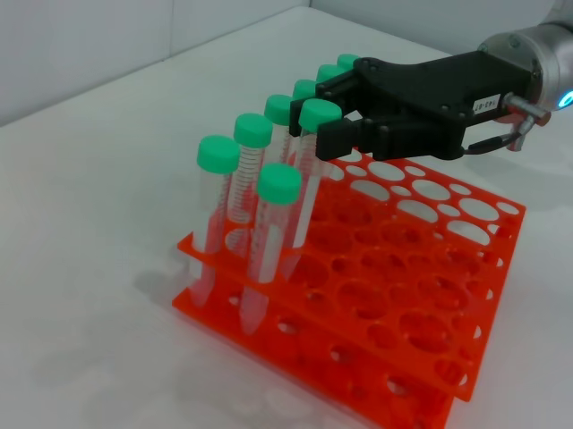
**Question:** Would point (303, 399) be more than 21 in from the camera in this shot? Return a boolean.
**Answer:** False

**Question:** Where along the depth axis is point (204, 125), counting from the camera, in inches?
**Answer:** 20.3 in.

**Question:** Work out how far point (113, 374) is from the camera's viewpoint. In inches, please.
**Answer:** 11.2 in.

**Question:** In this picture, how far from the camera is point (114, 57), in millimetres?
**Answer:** 559 mm.

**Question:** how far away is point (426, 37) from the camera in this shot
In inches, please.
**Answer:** 35.2 in.

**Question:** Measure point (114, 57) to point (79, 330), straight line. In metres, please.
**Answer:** 0.347 m.

